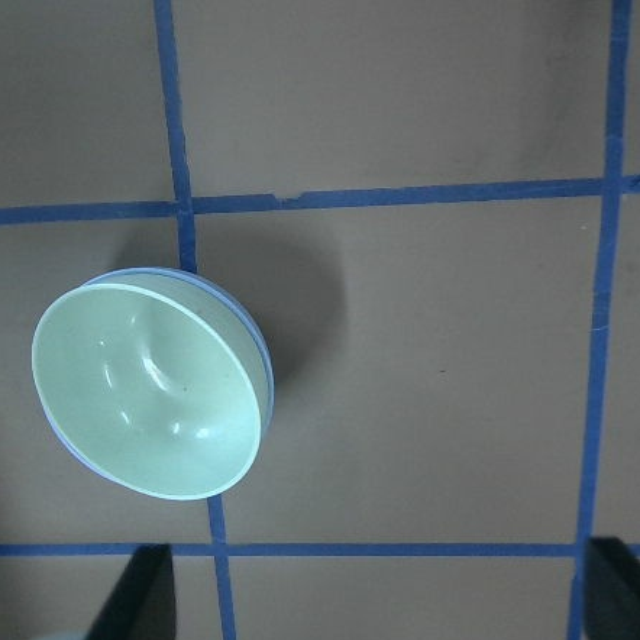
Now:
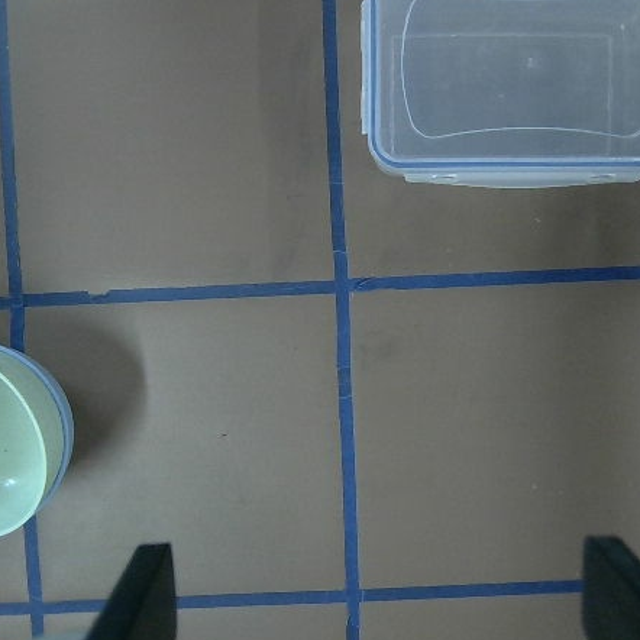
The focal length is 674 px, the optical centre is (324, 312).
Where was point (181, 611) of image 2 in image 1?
[380, 559]
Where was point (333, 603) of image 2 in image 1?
[559, 556]
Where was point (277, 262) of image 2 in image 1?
[526, 154]
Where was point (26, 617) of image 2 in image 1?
[209, 558]
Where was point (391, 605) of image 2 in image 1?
hidden
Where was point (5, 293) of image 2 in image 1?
[169, 197]
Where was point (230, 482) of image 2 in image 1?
[448, 425]
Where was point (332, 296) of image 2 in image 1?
[597, 198]
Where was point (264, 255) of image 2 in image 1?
[509, 144]
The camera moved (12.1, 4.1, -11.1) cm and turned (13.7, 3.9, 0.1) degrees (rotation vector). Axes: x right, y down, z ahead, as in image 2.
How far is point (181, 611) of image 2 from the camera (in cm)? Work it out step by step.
Match in image 1: (380, 559)
Lens distortion: small
Corrected for the turn = (380, 559) rotated by (-13.7, -3.9, -0.1) degrees = (339, 762)
Shift in x = 339 - 181 = 158 px
Pixels from centre = 339 - 324 = 15 px
Depth = (focal length · move right - pixels from centre · move ahead) / shift = (674 · 12.1 - 15 · (-11.1)) / 158 = (8155.4 - (-166.5)) / 158 = 8321.9 / 158 = 52.7 cm
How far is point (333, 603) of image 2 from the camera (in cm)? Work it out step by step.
Match in image 1: (559, 556)
Lens distortion: small
Corrected for the turn = (559, 556) rotated by (-13.7, -3.9, -0.1) degrees = (535, 751)
Shift in x = 535 - 333 = 202 px
Pixels from centre = 535 - 324 = 211 px
Depth = (focal length · move right - pixels from centre · move ahead) / shift = (674 · 12.1 - 211 · (-11.1)) / 202 = (8155.4 - (-2342.1)) / 202 = 10497.5 / 202 = 52.0 cm
